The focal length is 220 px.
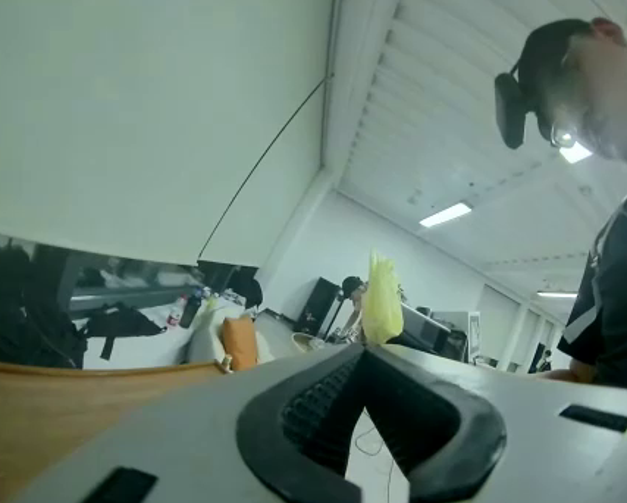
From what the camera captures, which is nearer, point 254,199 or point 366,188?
point 254,199

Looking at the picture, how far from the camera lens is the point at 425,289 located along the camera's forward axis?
3.922 meters

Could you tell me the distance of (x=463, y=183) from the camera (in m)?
2.290

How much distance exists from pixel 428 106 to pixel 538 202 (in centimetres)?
172.0

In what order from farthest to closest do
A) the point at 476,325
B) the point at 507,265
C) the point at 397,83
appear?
1. the point at 507,265
2. the point at 397,83
3. the point at 476,325

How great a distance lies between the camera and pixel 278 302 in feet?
12.565

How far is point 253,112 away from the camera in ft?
3.659

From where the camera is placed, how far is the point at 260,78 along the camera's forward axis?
972 millimetres

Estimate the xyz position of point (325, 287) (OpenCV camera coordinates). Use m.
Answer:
(0.194, 0.623, 3.822)

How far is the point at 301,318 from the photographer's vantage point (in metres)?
3.797

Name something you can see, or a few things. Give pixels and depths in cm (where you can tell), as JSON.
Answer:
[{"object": "shelf", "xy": [77, 409]}, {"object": "cloth", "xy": [383, 299], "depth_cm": 18.0}]

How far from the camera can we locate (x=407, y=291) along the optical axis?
3917mm

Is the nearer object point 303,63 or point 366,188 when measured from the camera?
point 303,63

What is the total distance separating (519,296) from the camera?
12.527ft

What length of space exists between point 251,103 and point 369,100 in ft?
5.055

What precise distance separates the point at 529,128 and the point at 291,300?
12.895 feet

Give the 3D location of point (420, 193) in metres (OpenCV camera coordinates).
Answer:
(1.605, -0.883, 3.020)

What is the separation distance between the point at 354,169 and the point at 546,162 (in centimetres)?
270.4
